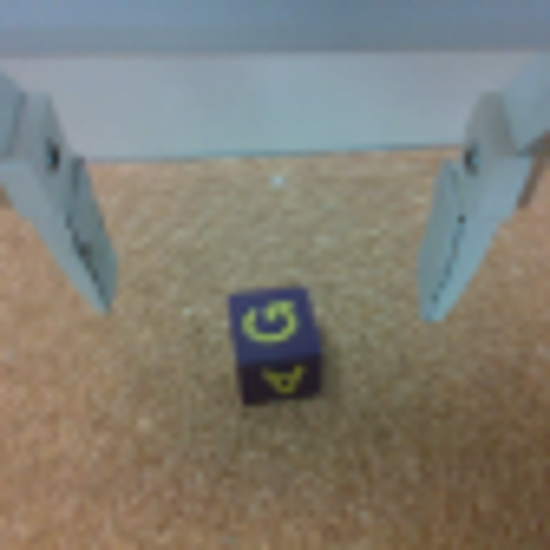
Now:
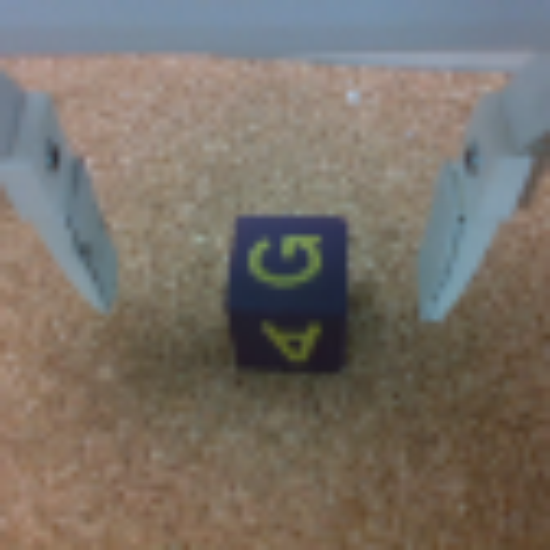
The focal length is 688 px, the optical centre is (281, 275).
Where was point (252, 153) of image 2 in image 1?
[211, 237]
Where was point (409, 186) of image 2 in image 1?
[336, 248]
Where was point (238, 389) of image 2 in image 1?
[246, 420]
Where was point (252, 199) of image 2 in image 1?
[220, 277]
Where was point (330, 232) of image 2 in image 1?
[299, 298]
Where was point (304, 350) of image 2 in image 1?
[291, 384]
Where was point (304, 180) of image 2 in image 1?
[255, 255]
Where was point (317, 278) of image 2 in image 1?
[297, 332]
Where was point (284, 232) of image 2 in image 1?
[266, 302]
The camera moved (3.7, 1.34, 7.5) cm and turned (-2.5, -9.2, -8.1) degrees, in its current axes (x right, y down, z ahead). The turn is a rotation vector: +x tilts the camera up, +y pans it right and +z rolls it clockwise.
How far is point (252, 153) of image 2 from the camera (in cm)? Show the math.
Match in image 1: (211, 237)
Lens distortion: small
Without the rotation = (211, 237) rotated by (2.5, 9.2, 8.1) degrees = (330, 205)
Shift in x = 330 − 252 = 78 px
Pixels from centre = 330 − 281 = 49 px
Depth = (focal length × move right − pixels from centre × move ahead) / shift = (688 × 3.7 − 49 × 7.5) / 78 = (2545.6 − 367.5) / 78 = 2178.1 / 78 = 27.9 cm
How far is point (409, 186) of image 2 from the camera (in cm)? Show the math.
Match in image 1: (336, 248)
Lens distortion: small
Without the rotation = (336, 248) rotated by (2.5, 9.2, 8.1) degrees = (455, 233)
Shift in y = 233 − 186 = 47 px
Pixels from centre = 233 − 275 = -42 px
Depth = (focal length × move down − pixels from centre × move ahead) / shift = (688 × 1.34 − (-42) × 7.5) / 47 = (921.92 − (-315)) / 47 = 1236.92 / 47 = 26.3 cm
